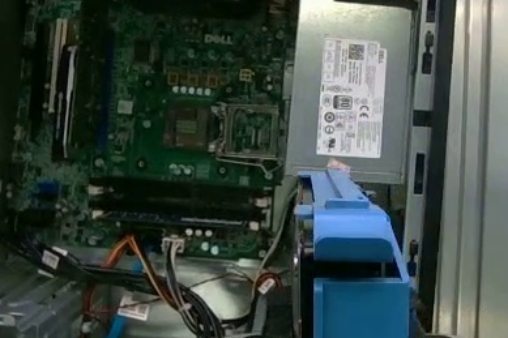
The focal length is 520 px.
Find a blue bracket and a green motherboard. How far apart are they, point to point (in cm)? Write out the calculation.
Blue bracket: pixel (362, 281), depth ≈ 11.1 cm
Green motherboard: pixel (153, 112), depth ≈ 47.9 cm
Difference across the image ≈ 15.7 cm
Depth difference = 47.9 - 11.1 = 36.8 cm
Distance = √(difference across the image² + depth difference²) = √(15.7² + 36.8²) = 40.0 cm
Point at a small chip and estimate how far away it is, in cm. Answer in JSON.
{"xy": [123, 106], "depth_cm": 47.8}
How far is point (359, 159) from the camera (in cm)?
34.3
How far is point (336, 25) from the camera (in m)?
0.345
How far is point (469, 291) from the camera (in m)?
0.508
